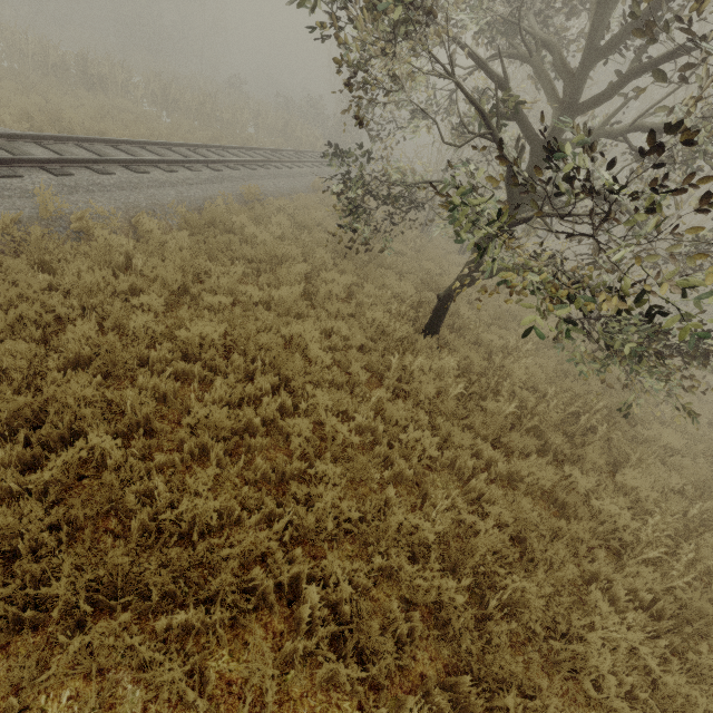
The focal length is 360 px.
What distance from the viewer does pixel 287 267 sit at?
28.5ft

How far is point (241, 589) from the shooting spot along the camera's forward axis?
333 centimetres

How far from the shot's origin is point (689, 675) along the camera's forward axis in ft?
12.7

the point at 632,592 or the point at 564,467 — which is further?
the point at 564,467

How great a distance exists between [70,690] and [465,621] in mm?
3263

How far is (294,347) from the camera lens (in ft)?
20.5

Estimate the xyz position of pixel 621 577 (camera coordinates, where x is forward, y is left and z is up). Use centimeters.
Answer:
(444, -330, -276)

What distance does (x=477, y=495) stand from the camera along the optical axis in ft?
16.9

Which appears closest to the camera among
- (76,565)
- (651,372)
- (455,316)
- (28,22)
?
(76,565)

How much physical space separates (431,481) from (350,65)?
16.9 feet

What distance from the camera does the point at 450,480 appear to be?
5.32m

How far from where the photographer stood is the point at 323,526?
3.75 metres

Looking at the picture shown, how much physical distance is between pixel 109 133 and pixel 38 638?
15065mm

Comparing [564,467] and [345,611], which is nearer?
[345,611]

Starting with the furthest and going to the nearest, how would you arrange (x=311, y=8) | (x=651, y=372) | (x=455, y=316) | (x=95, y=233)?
(x=455, y=316), (x=95, y=233), (x=651, y=372), (x=311, y=8)

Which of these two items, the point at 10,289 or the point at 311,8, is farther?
the point at 10,289

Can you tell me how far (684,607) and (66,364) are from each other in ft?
27.0

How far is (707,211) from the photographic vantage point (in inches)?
106

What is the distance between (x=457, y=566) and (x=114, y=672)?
10.7 ft

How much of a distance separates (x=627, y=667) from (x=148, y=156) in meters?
15.0

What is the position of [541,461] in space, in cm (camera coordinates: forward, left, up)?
(584, -304, -173)

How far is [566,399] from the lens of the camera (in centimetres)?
697

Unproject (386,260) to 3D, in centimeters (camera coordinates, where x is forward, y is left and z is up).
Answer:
(1109, -92, 300)
